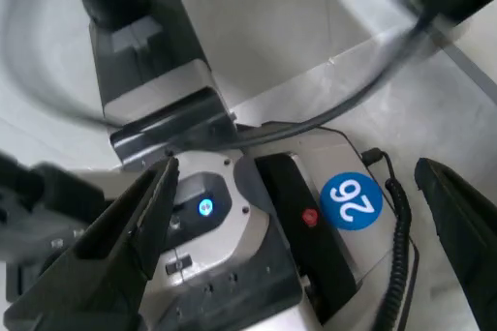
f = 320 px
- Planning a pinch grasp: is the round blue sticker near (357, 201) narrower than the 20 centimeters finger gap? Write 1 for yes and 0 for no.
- 1
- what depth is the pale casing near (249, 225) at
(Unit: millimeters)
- approximately 308 millimeters
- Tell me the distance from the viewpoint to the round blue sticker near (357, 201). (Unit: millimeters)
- approximately 501 millimeters
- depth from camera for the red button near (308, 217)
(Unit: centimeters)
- approximately 50.3 centimeters
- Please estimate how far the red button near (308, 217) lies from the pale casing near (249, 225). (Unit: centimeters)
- approximately 21.1 centimeters
